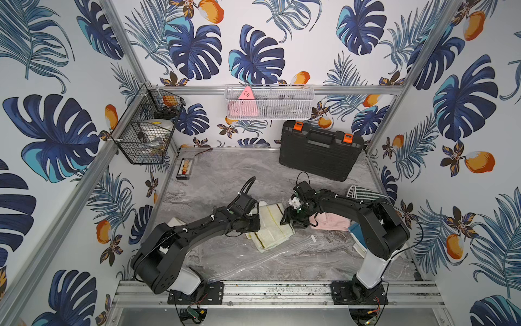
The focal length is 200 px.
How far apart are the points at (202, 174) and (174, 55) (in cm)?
57.0
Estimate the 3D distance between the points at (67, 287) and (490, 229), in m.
1.22
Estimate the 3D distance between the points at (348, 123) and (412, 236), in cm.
62.8
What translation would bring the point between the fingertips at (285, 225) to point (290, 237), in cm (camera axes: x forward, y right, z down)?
-3.4, 1.7, 4.0
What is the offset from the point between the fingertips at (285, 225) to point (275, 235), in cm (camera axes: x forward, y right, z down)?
-4.5, -4.8, 2.9
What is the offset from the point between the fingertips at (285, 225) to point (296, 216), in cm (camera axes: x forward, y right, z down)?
-8.6, 3.6, -5.8
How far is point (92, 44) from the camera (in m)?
0.66
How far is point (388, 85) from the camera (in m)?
0.95
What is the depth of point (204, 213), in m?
0.97
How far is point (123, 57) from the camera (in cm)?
81.0
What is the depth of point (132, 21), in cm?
75.2
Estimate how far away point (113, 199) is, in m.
0.75
